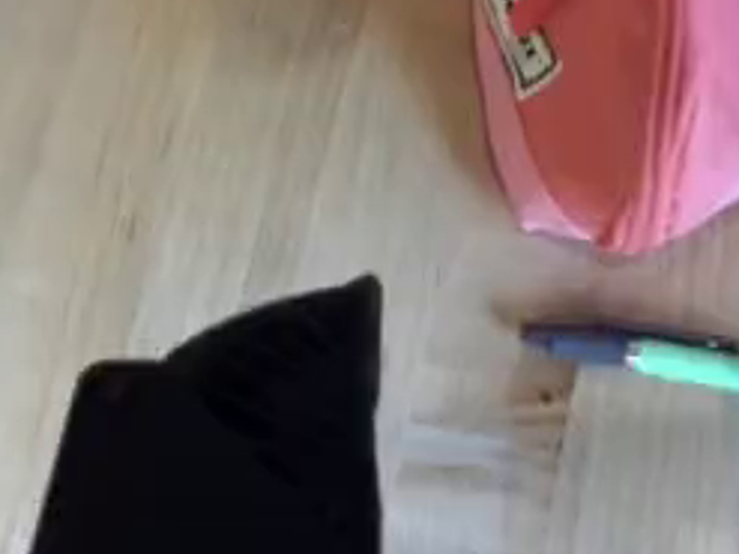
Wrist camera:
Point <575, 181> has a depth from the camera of 296 mm.
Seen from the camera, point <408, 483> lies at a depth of 322 mm.
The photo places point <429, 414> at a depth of 326 mm.
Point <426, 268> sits 337 mm from the camera.
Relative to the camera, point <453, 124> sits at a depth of 346 mm.
